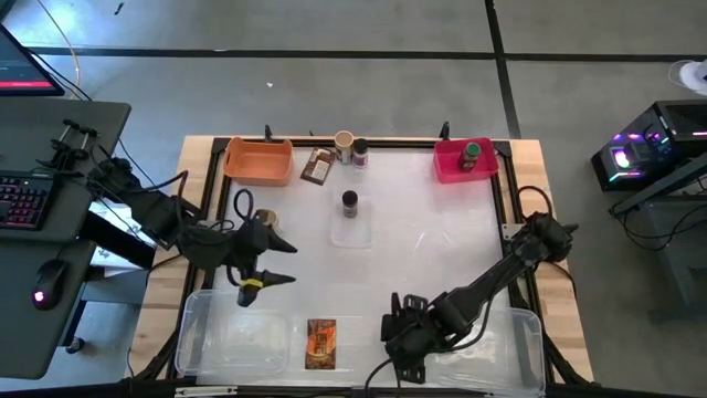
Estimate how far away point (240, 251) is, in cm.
58.9
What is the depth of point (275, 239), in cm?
67.8
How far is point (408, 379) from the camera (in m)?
0.692
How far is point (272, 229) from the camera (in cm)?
67.1
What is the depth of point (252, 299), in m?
0.583
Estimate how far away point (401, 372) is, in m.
0.701
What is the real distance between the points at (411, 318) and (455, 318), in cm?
14.3
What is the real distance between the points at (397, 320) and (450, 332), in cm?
14.8
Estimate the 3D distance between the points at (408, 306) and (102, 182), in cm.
64.7
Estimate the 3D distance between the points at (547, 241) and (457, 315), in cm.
23.0
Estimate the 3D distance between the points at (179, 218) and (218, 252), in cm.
10.7
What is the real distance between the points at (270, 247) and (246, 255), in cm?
10.1
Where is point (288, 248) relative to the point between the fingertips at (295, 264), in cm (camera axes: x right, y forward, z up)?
-1.4, 0.4, 3.2
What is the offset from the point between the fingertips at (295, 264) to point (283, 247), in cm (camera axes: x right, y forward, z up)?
-2.4, 0.3, 3.4
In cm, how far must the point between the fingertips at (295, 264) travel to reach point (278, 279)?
5.5
